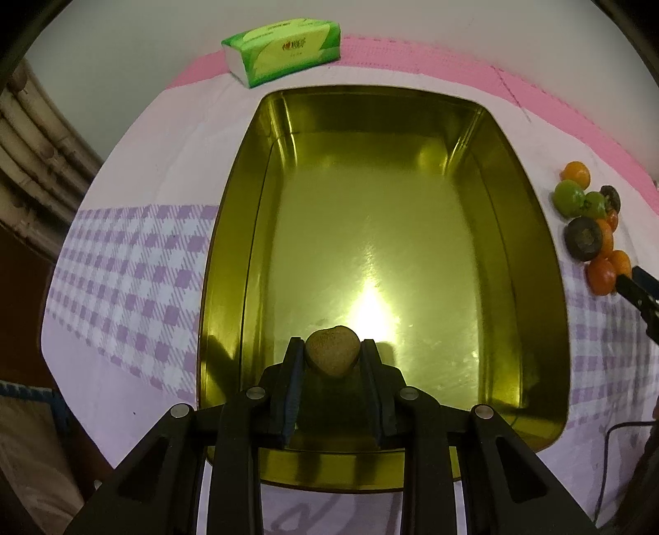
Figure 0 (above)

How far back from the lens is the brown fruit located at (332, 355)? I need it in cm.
11.1 cm
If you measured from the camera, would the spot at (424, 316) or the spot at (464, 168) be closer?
the spot at (424, 316)
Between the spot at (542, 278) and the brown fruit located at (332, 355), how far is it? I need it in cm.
12.4 cm
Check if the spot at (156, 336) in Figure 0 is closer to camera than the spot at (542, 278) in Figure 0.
no
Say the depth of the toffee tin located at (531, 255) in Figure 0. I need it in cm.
11.6 cm
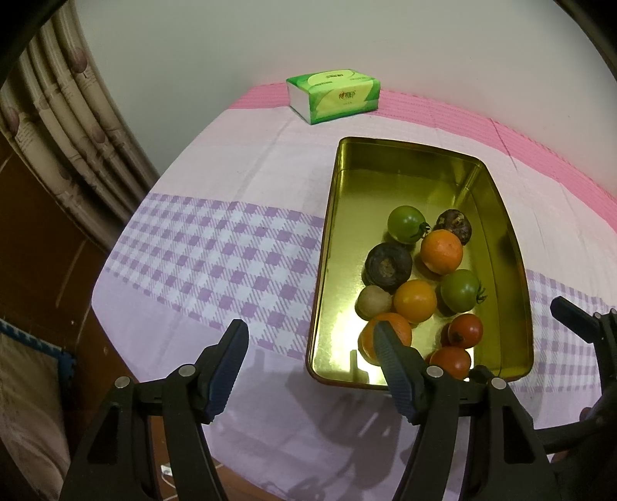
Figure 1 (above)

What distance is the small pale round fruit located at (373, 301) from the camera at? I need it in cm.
17.2 cm
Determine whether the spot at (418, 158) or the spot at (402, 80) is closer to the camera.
the spot at (418, 158)
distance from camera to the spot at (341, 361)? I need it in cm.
17.1 cm
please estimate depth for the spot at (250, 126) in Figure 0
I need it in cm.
13.2 cm
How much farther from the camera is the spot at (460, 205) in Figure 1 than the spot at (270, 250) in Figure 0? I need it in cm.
7.5 cm
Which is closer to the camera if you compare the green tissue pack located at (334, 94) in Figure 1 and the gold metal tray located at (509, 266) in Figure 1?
the gold metal tray
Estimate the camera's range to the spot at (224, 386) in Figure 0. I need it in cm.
10.7 cm
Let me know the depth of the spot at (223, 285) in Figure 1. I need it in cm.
21.3 cm
